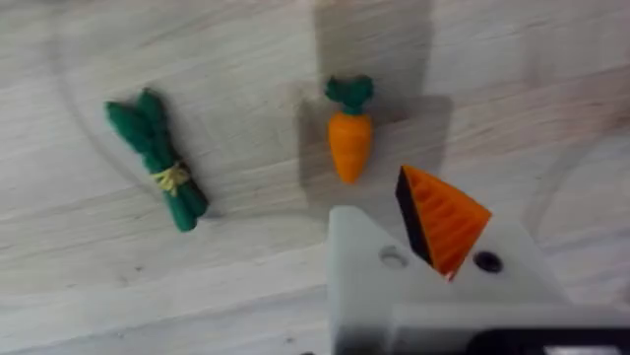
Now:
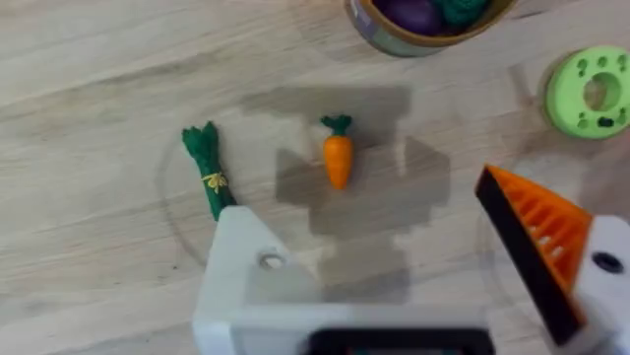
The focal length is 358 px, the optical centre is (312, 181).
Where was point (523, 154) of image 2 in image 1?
[612, 128]
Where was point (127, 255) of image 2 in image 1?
[74, 258]
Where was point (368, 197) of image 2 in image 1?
[386, 188]
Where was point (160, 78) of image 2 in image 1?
[52, 7]
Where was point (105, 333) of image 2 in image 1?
[72, 333]
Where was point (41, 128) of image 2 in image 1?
out of view
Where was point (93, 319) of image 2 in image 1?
[52, 320]
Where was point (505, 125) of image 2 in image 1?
[601, 88]
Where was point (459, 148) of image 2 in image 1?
[524, 122]
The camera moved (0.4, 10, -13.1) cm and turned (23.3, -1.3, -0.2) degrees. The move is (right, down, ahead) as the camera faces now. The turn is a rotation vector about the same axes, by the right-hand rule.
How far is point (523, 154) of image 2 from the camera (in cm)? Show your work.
Same point in image 1: (612, 128)
Lens distortion: small
Without the rotation = (612, 128) rotated by (-23.3, 1.3, 0.2) degrees = (634, 278)
Disparity in y = 278 - 154 = 124 px
Pixels from centre = 278 - 181 = 97 px
Depth = (focal length * move down - pixels from centre * move ahead) / disparity = (358 * 10 - 97 * (-13.1)) / 124 = (3580 - (-1270.7)) / 124 = 4850.7 / 124 = 39.1 cm
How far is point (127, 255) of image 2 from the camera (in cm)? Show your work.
Same point in image 1: (74, 258)
Lens distortion: small
Without the rotation = (74, 258) rotated by (-23.3, 1.3, 0.2) degrees = (40, 432)
Disparity in y = 432 - 255 = 177 px
Pixels from centre = 432 - 181 = 251 px
Depth = (focal length * move down - pixels from centre * move ahead) / disparity = (358 * 10 - 251 * (-13.1)) / 177 = (3580 - (-3288.1)) / 177 = 6868.1 / 177 = 38.8 cm
